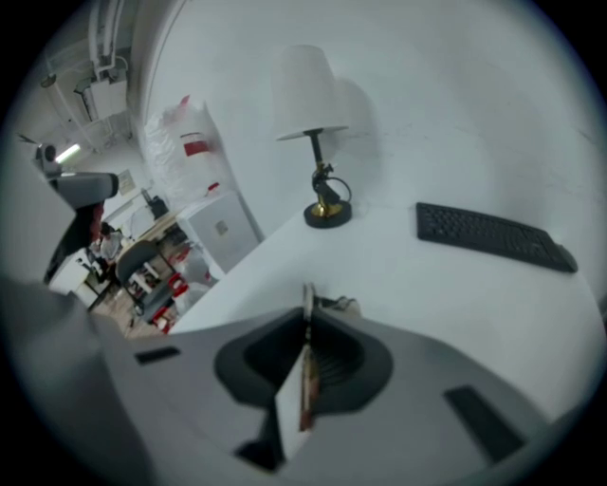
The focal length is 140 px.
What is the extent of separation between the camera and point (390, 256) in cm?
23.2

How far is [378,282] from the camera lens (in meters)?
0.200

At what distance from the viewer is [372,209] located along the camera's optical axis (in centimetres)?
37.1

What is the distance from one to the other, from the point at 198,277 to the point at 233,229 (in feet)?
2.616

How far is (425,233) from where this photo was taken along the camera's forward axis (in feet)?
0.760

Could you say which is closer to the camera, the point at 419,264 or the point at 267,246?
the point at 419,264

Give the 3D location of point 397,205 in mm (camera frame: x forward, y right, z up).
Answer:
(346, 252, 89)

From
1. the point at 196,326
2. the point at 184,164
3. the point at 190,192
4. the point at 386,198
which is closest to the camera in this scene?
the point at 196,326

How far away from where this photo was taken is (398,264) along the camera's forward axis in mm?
215

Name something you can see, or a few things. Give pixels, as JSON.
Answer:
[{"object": "clip", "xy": [308, 307]}]

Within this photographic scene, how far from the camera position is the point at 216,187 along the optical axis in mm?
644

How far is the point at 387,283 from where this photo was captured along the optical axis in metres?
0.194

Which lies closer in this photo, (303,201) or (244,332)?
(244,332)

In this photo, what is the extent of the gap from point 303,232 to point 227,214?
1.672 ft

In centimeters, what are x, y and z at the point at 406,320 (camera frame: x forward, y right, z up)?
(14.4, 12.8, -10.5)

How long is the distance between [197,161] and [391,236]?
2.629ft

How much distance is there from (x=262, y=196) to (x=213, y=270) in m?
0.583

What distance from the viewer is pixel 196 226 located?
544 millimetres
